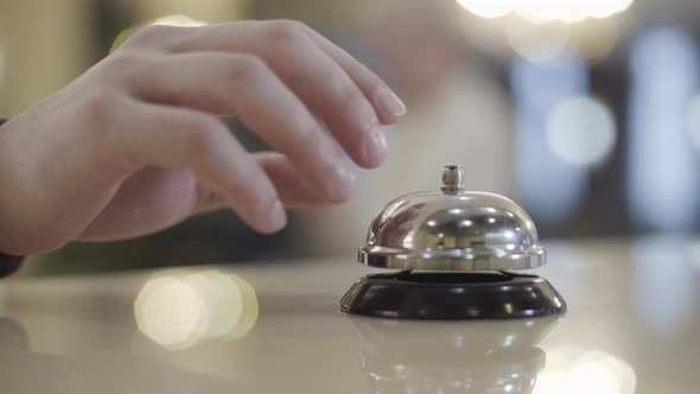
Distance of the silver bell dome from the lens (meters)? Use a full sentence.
The distance from the camera to the silver bell dome is 0.469 meters.
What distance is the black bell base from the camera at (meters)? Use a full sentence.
The black bell base has a depth from the camera of 0.471 meters.
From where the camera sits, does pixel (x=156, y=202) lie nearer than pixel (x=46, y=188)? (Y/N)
N
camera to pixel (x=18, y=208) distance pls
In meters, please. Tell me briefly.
The depth of pixel (x=18, y=208) is 0.524 meters.
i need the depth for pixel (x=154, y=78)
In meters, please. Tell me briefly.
Judging by eye, pixel (x=154, y=78) is 0.459 meters from the camera.
